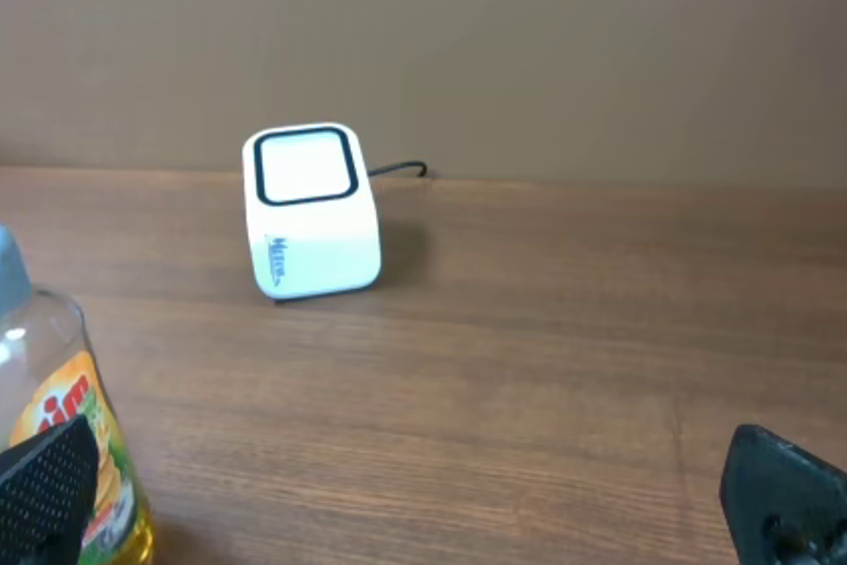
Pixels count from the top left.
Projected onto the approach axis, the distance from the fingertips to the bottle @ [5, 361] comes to 10 centimetres.
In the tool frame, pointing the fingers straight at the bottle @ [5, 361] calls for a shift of 13 centimetres left and 6 centimetres down.
